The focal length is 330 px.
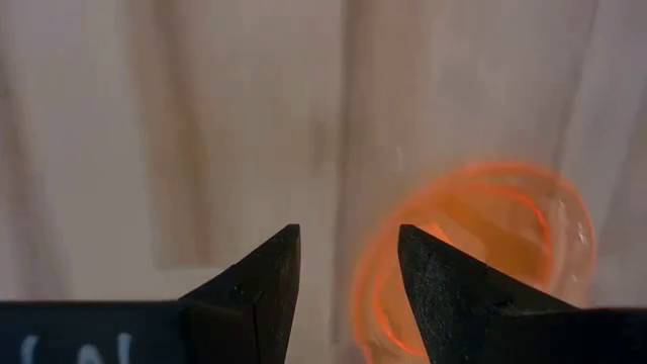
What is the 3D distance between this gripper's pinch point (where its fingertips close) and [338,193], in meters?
0.072

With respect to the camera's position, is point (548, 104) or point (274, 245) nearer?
point (274, 245)

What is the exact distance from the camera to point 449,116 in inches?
7.12

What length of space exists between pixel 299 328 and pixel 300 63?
5.95 inches

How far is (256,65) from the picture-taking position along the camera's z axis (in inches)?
6.07

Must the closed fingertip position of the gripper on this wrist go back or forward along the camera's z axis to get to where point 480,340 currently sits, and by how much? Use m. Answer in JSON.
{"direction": "back", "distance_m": 0.047}

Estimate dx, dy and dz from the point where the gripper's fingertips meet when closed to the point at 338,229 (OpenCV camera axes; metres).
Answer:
(-0.003, 0.005, 0.076)

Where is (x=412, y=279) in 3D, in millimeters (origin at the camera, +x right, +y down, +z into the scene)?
(25, 27, 93)

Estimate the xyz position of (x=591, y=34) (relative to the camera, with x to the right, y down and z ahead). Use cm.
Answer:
(15.2, -8.6, 18.4)

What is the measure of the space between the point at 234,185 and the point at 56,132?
81 mm

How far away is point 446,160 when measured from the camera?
0.188m

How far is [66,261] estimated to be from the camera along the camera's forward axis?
161mm

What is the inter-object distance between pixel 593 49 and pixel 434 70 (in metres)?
0.101

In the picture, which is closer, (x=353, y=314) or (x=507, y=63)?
(x=507, y=63)

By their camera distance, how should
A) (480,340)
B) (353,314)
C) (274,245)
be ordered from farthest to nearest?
(353,314) → (274,245) → (480,340)

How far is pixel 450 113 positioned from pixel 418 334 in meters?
0.145

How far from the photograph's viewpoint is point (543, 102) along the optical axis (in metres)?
0.190

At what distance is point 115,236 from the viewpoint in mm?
162

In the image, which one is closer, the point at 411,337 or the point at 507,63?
the point at 507,63

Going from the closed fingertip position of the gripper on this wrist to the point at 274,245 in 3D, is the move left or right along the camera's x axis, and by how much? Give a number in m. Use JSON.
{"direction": "left", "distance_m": 0.024}

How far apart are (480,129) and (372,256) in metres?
0.096

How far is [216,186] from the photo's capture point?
16.6 cm

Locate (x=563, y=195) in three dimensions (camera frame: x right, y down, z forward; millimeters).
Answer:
(155, 7, 212)

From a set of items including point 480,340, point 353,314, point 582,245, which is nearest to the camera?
point 480,340

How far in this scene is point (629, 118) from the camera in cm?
20.6

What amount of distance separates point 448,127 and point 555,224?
109 millimetres

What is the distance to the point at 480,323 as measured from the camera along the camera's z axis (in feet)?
0.203
